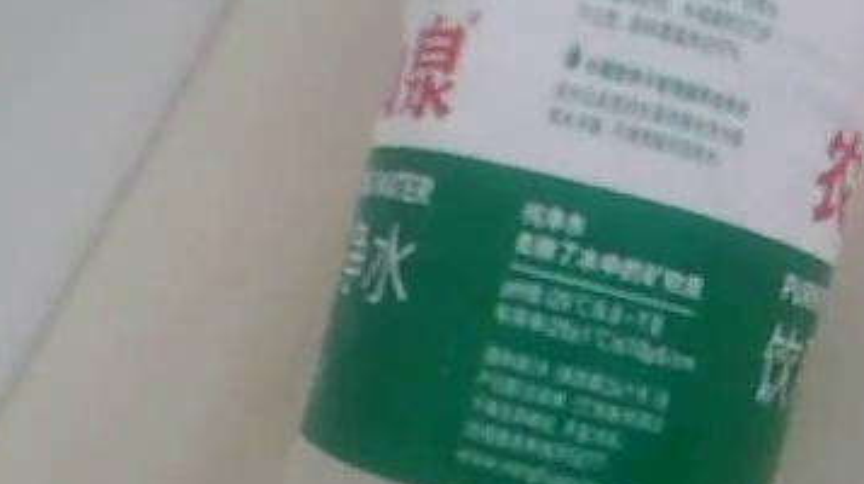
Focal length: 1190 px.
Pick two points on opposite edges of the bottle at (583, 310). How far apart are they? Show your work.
True size ~ 5.5 cm
Edges: (348, 244), (800, 371)
Size in the image = sqrt((800 - 348)**2 + (371 - 244)**2) = 470 px
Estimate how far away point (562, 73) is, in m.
0.124
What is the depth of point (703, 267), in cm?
12.5
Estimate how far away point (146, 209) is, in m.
0.254
